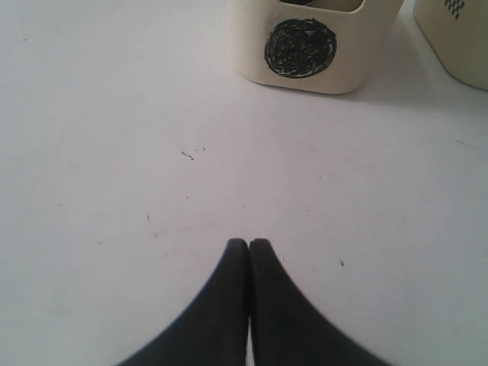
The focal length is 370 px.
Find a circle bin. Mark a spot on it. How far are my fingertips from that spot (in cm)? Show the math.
Where the fingertips would meet: at (247, 266), depth: about 12.0 cm
Circle bin: at (306, 45), depth: about 26.8 cm
Forward = object depth - fingertip depth = 26.8 - 12.0 = 14.8 cm
Right of the fingertips: about 4.4 cm
Down from the fingertips: about -11.8 cm
Total distance = sqrt(forward^2 + right^2 + down^2) = sqrt(14.8^2 + 4.4^2 + (-11.8)^2) = 19.4 cm
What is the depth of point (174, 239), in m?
0.22
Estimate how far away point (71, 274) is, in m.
0.21
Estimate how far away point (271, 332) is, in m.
0.07
